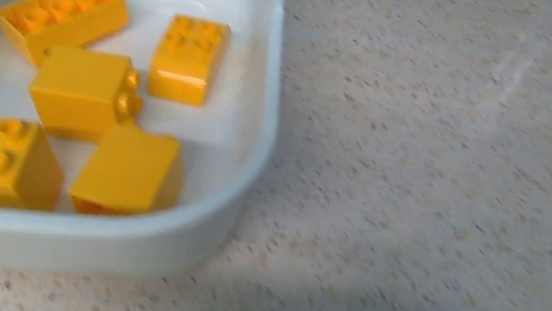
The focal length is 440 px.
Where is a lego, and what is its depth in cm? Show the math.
Position in the image: (185, 62)
Opposite edges: (156, 49), (217, 69)
Span in the image = √((217 − 156)² + (69 − 49)²) = 64 px
True span ≈ 3.4 cm
Distance from the camera = focal length × true span / span in the image = 440 × 3.4 / 64 = 23.4 cm
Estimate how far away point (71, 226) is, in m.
0.118
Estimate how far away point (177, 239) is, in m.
0.134
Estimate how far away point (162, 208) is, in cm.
18.1
